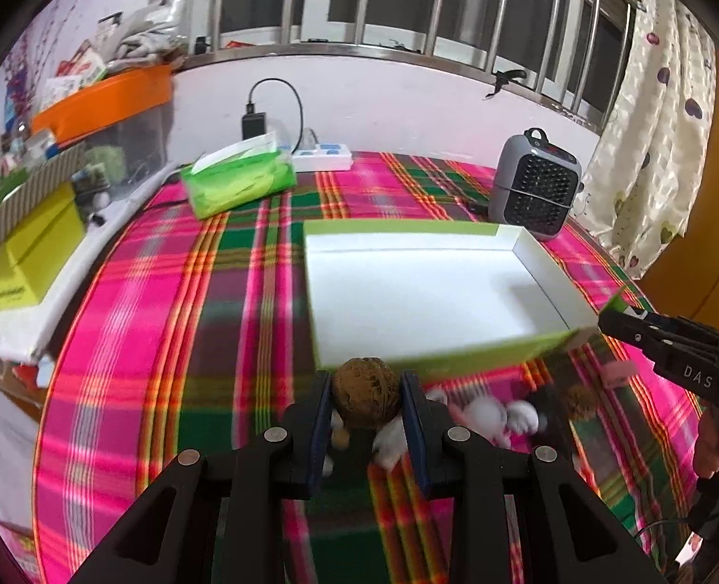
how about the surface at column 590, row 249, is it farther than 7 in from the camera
Yes
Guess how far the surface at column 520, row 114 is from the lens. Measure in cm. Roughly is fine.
Depth: 49 cm.
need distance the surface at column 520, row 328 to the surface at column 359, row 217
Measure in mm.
It's about 201 mm.
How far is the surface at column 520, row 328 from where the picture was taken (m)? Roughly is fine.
Estimated at 0.22 m.
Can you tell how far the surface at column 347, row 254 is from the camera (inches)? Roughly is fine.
Maybe 11 in.
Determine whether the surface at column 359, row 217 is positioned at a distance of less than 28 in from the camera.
Yes
